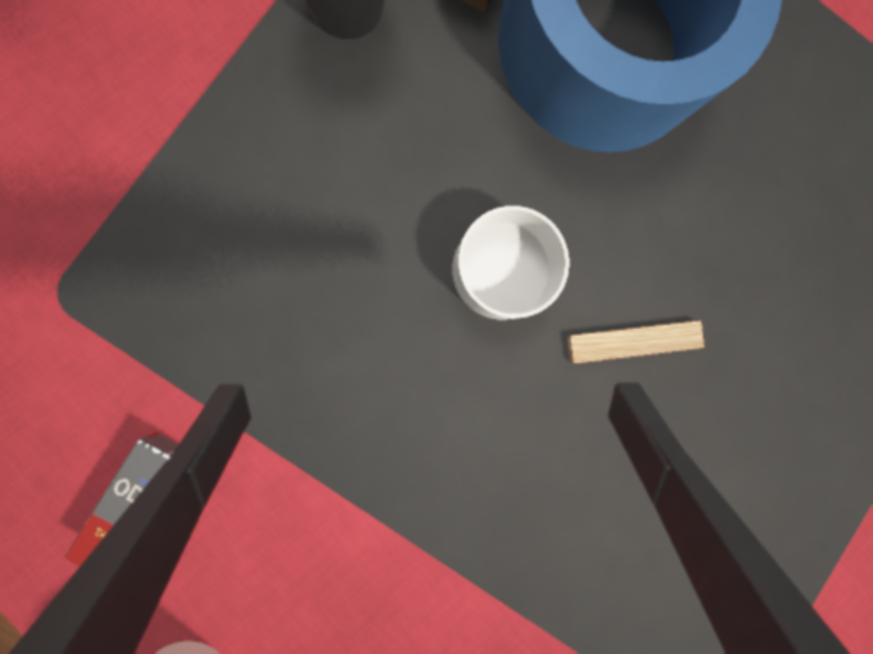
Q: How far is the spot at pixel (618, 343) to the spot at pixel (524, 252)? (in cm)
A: 6.5 cm
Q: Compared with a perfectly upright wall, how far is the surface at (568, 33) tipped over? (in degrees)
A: 90°
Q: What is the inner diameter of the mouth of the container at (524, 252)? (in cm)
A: 4.7 cm
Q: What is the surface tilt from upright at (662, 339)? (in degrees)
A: 90°
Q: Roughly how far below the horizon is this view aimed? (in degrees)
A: 85°
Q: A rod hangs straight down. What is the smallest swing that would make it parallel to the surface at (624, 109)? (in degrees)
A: 0°
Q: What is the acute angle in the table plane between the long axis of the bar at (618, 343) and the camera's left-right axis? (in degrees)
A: 6°
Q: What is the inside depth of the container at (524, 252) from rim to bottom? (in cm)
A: 2.2 cm
